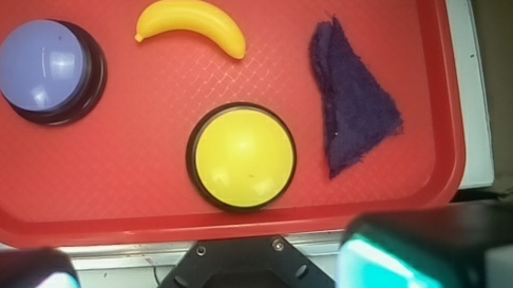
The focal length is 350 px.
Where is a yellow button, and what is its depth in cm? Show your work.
Pixel: (242, 156)
Edge pixels: (194, 183), (289, 130)
Size in pixels = sqrt((289 - 194)^2 + (183 - 130)^2) = 109 px
True size: about 8.0 cm
Depth = focal length * true size / size in pixels = 350 * 8.0 / 109 = 25.7 cm
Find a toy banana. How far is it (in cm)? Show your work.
Pixel: (192, 23)
Edge pixels: (141, 15), (243, 34)
Size in pixels = sqrt((243 - 141)^2 + (34 - 15)^2) = 104 px
True size: about 8.1 cm
Depth = focal length * true size / size in pixels = 350 * 8.1 / 104 = 27.3 cm
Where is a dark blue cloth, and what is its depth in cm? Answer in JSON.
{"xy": [350, 100], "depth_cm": 27.5}
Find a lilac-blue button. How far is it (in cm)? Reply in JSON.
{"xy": [44, 69], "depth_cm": 25.4}
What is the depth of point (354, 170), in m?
0.289
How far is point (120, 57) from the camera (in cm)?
28.9
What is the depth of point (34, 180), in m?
0.283
